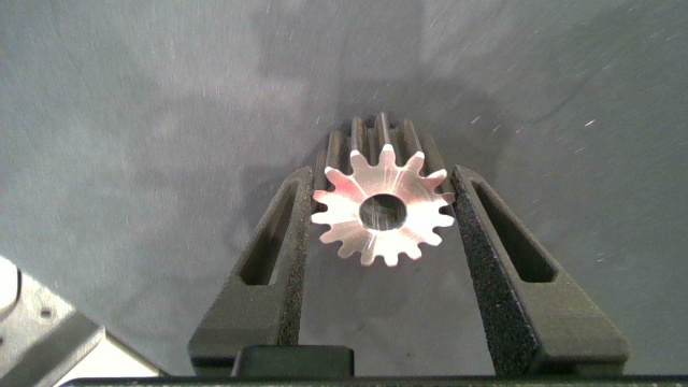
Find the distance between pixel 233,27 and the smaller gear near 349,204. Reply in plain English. Just about 77 mm.
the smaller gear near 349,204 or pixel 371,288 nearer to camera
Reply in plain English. That would be the smaller gear near 349,204.
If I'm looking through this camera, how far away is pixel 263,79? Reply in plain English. Approximately 132 mm.
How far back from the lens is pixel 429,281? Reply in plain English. It's roughly 170 mm from the lens.
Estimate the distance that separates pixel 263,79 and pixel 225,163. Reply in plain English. approx 40 mm
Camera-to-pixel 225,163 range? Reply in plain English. Approximately 147 mm.
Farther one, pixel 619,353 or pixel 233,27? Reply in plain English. My answer is pixel 233,27.
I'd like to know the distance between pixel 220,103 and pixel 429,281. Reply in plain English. Just about 123 mm.
